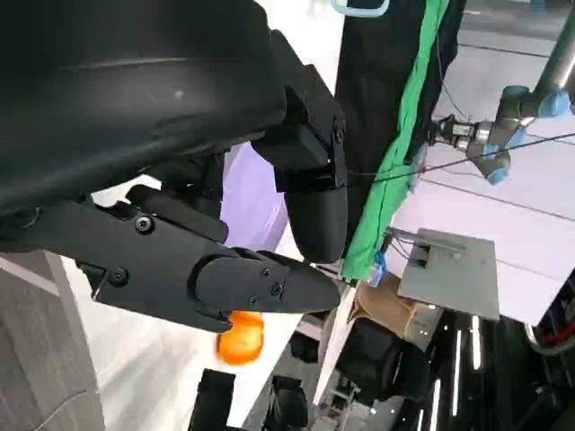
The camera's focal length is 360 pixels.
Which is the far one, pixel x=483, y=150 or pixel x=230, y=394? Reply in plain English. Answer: pixel x=483, y=150
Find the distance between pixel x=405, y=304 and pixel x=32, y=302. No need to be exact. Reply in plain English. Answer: Somewhere around 4ft.
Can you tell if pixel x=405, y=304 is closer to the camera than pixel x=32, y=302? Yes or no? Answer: no
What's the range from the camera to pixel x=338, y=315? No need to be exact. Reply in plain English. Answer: I'd estimate 4ft.
